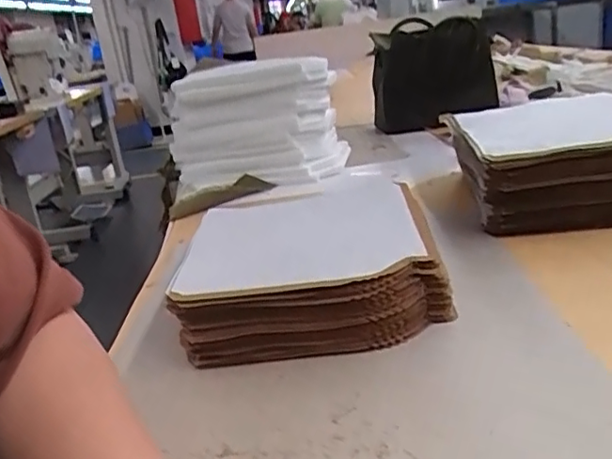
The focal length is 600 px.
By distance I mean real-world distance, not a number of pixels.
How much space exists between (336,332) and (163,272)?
279 millimetres

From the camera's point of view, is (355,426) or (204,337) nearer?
(355,426)

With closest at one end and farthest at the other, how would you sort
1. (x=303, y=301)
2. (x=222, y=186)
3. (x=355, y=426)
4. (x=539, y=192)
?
(x=355, y=426)
(x=303, y=301)
(x=539, y=192)
(x=222, y=186)

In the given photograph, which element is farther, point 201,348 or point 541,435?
point 201,348

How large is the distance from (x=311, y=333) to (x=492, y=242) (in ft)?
0.957

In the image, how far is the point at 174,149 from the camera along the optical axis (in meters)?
0.911

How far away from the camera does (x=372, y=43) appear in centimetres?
117.4

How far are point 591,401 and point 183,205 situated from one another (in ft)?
1.963

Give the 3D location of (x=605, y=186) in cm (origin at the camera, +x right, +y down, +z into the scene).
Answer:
(31.4, -4.5, 62.9)

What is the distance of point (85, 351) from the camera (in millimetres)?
341

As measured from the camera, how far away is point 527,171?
625 millimetres

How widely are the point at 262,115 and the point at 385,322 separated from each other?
49.2cm

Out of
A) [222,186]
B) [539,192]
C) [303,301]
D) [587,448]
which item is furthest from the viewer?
[222,186]

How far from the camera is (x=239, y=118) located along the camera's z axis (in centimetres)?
88.4

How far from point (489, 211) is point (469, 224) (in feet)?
0.145

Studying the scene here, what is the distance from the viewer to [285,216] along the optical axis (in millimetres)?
665

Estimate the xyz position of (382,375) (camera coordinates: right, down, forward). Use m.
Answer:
(0.057, 0.109, 0.448)

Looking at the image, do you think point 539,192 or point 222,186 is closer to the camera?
point 539,192

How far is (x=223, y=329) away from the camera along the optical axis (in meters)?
0.467

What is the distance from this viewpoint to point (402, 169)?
954 millimetres

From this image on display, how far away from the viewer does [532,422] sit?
36.1 centimetres

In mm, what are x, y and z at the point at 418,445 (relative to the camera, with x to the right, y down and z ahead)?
(68, 130, 362)

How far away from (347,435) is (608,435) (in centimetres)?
15.1
